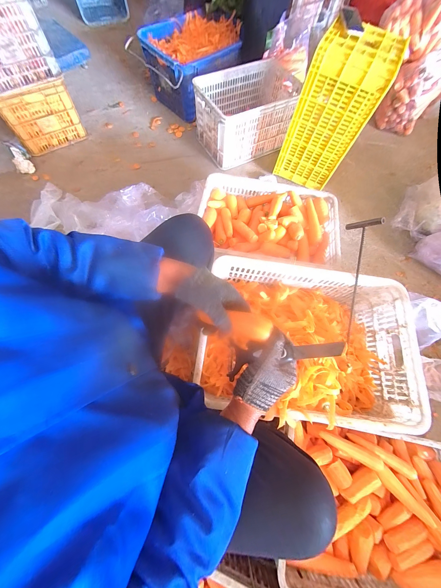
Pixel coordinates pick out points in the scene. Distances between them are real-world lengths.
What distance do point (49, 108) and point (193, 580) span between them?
173.3 cm

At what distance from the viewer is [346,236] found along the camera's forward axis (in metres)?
1.09

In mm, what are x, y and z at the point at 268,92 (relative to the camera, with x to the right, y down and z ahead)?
(288, -1216, 1227)

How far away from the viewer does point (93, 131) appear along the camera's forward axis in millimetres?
1256

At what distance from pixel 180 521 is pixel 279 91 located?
182.4 cm

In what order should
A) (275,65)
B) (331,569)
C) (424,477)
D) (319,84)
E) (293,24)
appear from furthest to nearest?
(293,24) → (275,65) → (319,84) → (424,477) → (331,569)

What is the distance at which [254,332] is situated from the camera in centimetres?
32.3

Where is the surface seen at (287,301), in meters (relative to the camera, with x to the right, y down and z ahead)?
(0.241, 0.026, 0.730)

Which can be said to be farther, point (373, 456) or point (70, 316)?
point (373, 456)

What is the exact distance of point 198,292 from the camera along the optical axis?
0.33 meters

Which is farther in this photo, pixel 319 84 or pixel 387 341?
pixel 319 84

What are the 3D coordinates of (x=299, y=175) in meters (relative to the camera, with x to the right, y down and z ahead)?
(0.448, -0.667, 1.148)

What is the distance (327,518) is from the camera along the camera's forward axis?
302mm

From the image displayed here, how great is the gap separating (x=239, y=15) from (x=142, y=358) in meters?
1.99

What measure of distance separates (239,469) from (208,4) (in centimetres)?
219.1

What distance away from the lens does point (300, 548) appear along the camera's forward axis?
29.6cm

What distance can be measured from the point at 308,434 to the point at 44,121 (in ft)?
6.04

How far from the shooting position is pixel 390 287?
65.8 centimetres

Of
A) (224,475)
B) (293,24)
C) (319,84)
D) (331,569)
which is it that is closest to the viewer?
(224,475)

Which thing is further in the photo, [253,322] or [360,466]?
[360,466]

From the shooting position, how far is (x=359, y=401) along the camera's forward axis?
26.14 inches

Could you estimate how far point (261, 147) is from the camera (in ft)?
4.00

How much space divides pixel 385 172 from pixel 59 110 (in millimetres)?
1933
